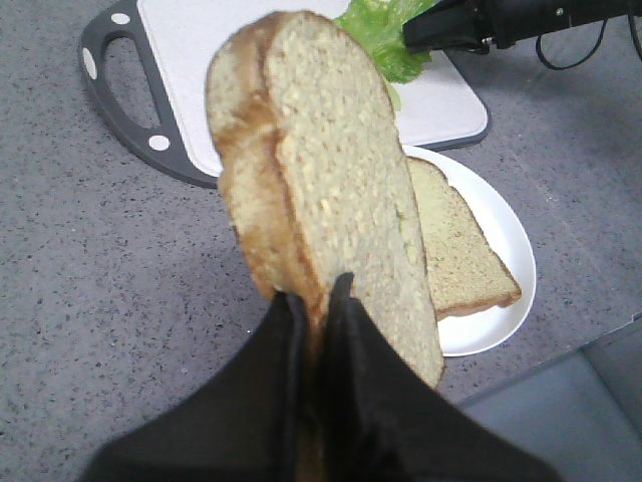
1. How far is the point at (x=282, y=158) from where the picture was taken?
I'd say 112 millimeters.
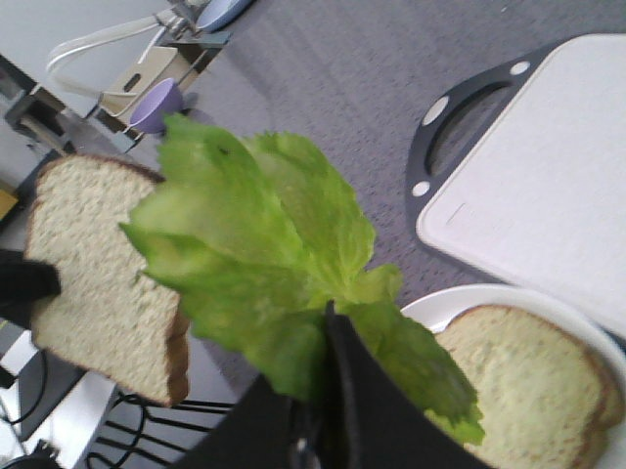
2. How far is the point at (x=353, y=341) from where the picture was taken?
I'd say 98 millimeters.
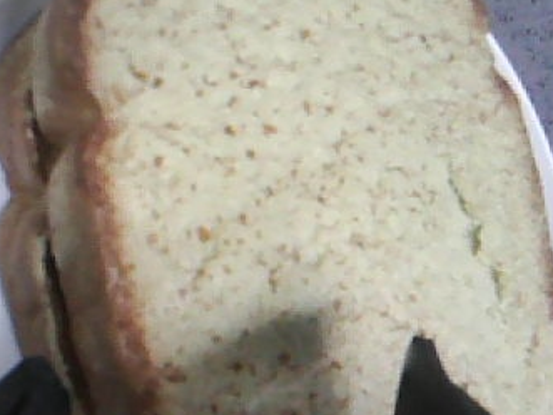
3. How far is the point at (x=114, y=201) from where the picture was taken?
I'd say 120 millimeters.
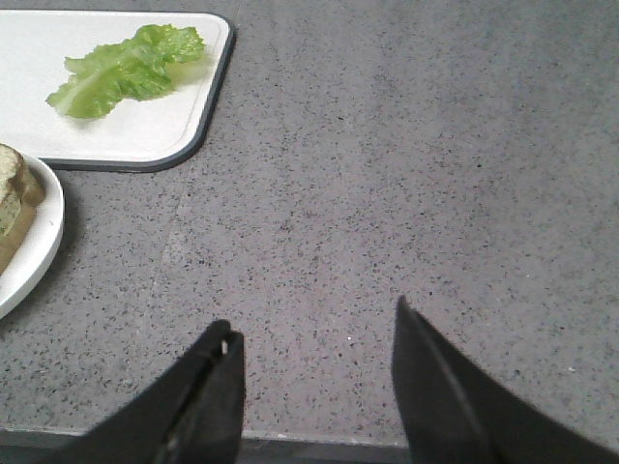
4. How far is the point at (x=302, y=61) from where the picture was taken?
I'd say 488 millimeters.
